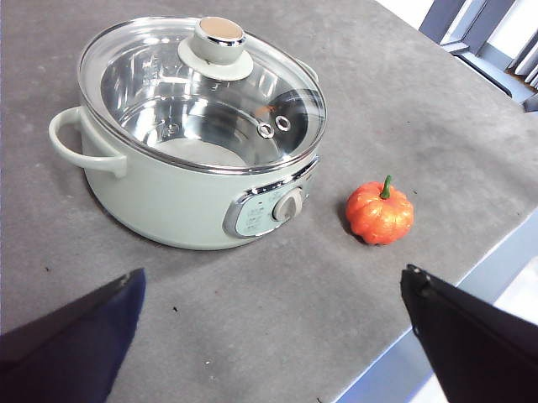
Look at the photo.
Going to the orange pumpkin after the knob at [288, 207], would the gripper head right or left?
right
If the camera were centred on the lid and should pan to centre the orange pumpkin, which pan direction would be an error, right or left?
left
